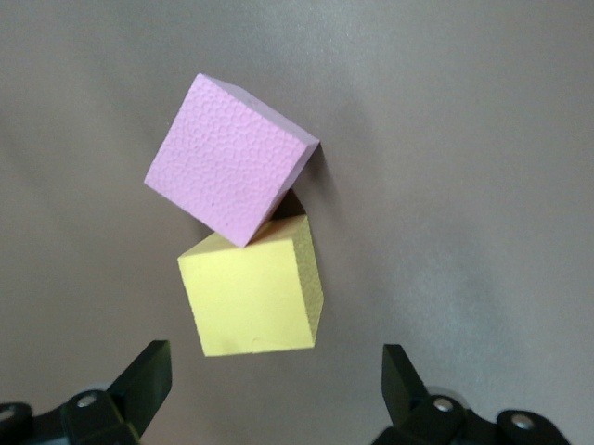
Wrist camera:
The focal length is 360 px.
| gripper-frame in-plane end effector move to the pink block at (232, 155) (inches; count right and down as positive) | [-0.8, -3.7] |
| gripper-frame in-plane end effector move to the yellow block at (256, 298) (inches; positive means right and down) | [-0.5, -0.9] |
